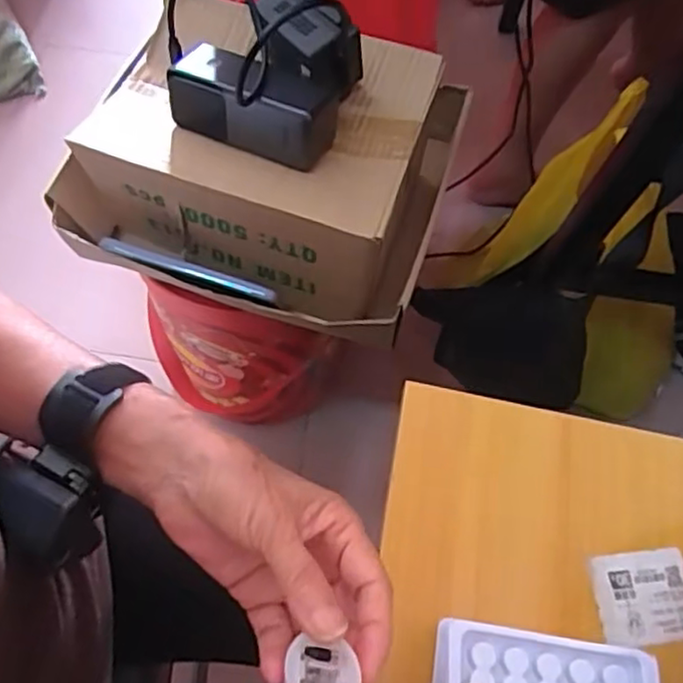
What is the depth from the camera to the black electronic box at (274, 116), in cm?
53.7
